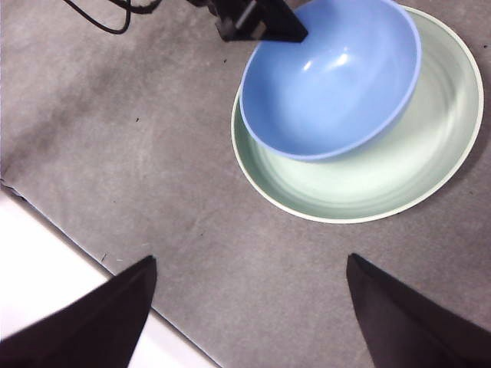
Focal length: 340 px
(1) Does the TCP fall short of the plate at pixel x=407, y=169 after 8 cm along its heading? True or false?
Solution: True.
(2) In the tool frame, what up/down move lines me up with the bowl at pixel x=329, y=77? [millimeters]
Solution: Up 49 mm.
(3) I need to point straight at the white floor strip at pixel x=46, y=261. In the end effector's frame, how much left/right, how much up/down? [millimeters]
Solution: Left 228 mm; down 149 mm.
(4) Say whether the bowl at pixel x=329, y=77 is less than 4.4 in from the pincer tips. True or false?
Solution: False.
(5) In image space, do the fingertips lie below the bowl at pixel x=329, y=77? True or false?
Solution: True.
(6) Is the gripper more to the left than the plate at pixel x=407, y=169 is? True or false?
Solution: True.
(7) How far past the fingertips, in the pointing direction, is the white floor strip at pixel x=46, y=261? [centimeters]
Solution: About 22.4 cm.
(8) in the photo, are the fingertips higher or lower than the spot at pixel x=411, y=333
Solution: Higher.
